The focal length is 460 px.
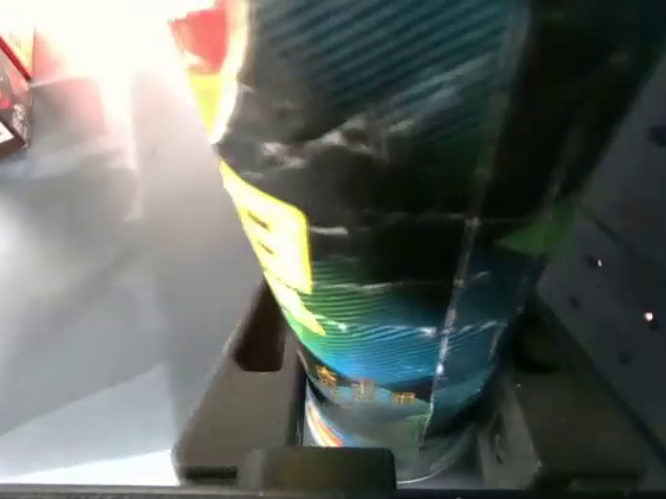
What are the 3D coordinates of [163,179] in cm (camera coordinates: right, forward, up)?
(-9.2, 24.9, 3.8)

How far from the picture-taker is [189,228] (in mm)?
225

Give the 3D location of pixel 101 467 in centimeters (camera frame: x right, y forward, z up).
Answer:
(-8.3, 16.4, -7.8)

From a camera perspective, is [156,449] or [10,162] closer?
[156,449]

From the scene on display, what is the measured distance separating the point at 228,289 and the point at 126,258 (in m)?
0.059

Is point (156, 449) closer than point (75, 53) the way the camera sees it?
Yes

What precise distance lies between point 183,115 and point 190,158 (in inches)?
1.75

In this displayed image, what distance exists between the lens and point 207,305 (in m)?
0.196

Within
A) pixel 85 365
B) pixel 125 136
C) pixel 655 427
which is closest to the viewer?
pixel 655 427

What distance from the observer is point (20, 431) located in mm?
178

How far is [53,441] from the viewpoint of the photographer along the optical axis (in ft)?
0.567

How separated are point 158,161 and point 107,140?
4.6 centimetres

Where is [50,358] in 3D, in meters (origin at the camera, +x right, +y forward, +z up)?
(-0.119, 0.194, -0.046)

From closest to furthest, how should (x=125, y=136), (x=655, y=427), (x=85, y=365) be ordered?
(x=655, y=427) → (x=85, y=365) → (x=125, y=136)

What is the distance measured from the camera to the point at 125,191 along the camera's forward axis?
24.8cm

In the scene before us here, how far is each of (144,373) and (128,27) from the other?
321 millimetres

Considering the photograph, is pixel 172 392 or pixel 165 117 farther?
pixel 165 117

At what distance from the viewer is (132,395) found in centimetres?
17.7

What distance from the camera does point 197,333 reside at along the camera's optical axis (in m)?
0.189

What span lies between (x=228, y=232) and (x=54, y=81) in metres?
0.226

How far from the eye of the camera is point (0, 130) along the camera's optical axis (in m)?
0.280

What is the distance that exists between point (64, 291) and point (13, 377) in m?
0.042

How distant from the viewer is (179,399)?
0.174 metres
